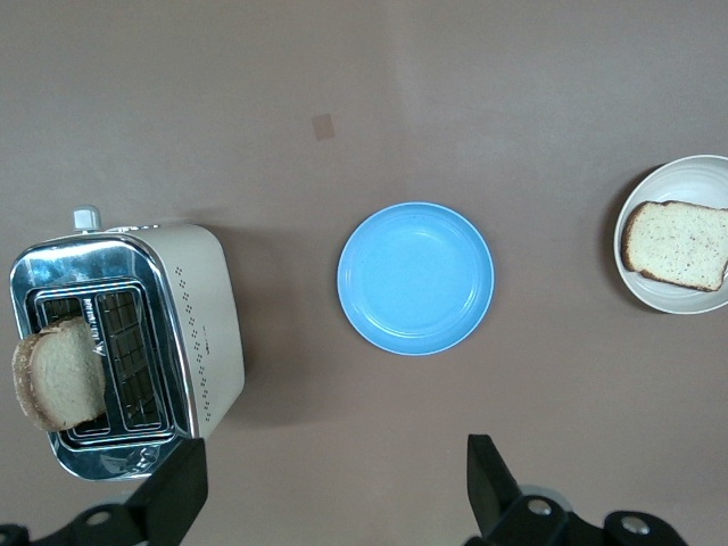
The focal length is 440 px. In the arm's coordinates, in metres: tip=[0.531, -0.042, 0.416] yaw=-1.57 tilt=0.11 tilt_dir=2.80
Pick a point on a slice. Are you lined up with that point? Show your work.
Slice: at (57, 364)
Where the gripper would land: (371, 265)
Error right in the image ≈ -0.284 m
Error up in the image ≈ -0.056 m
Image right, in the arm's axes = (cos(yaw), sin(yaw)) = (cos(-1.57), sin(-1.57)) = (0.001, -1.000)
Image up, in the arm's axes = (-sin(yaw), cos(yaw)) = (1.000, 0.001)
Move = error right * image right + error up * image up = -0.284 * (0.001, -1.000) + (-0.056) * (1.000, 0.001) = (-0.056, 0.284) m
Goal = tip + move = (0.531, -0.042) + (-0.056, 0.284) = (0.475, 0.242) m
Distance to move = sqrt((-0.056)^2 + 0.284^2) = 0.289 m
Lined up (within 0.02 m)? 0.289 >= 0.02, so no
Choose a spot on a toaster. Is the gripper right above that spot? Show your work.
Toaster: at (150, 289)
Where the gripper would land: (371, 265)
Error right in the image ≈ -0.201 m
Error up in the image ≈ 0.009 m (as if seen from straight overhead; perspective puts the point's pixel below the landing spot)
Image right, in the arm's axes = (cos(yaw), sin(yaw)) = (cos(-1.57), sin(-1.57)) = (0.001, -1.000)
Image up, in the arm's axes = (-sin(yaw), cos(yaw)) = (1.000, 0.001)
Move = error right * image right + error up * image up = -0.201 * (0.001, -1.000) + 0.009 * (1.000, 0.001) = (0.009, 0.201) m
Goal = tip + move = (0.531, -0.042) + (0.009, 0.201) = (0.540, 0.159) m
Distance to move = sqrt(0.009^2 + 0.201^2) = 0.201 m
Lined up (within 0.02 m)? 0.201 >= 0.02, so no
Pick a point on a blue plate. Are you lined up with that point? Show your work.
Blue plate: at (415, 279)
Where the gripper would land: (371, 265)
Error right in the image ≈ 0.058 m
Error up in the image ≈ -0.019 m
Image right, in the arm's axes = (cos(yaw), sin(yaw)) = (cos(-1.57), sin(-1.57)) = (0.001, -1.000)
Image up, in the arm's axes = (-sin(yaw), cos(yaw)) = (1.000, 0.001)
Move = error right * image right + error up * image up = 0.058 * (0.001, -1.000) + (-0.019) * (1.000, 0.001) = (-0.019, -0.058) m
Goal = tip + move = (0.531, -0.042) + (-0.019, -0.058) = (0.512, -0.100) m
Distance to move = sqrt((-0.019)^2 + (-0.058)^2) = 0.061 m
Lined up (within 0.02 m)? 0.061 >= 0.02, so no
